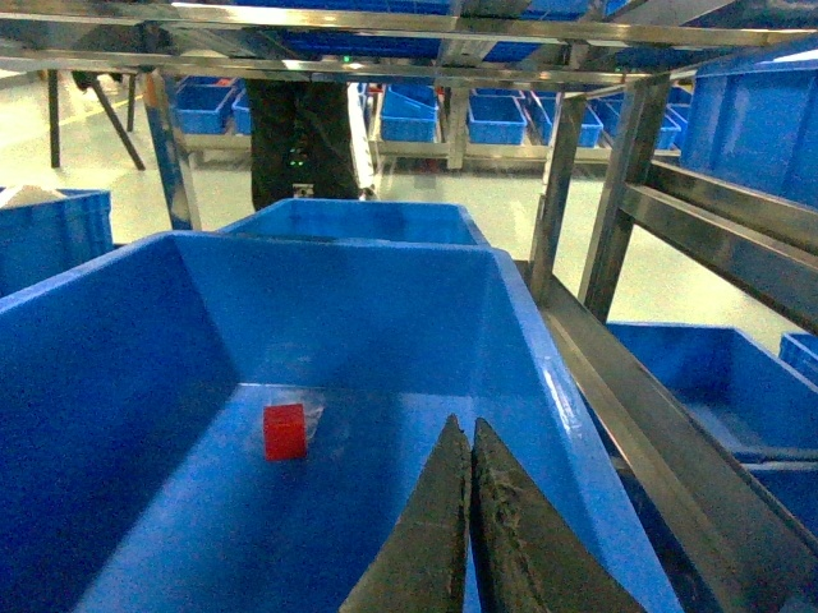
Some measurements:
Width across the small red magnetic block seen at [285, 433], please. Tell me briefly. Around 35 mm across.
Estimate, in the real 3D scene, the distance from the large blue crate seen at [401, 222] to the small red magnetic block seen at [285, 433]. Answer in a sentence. It's about 584 mm.
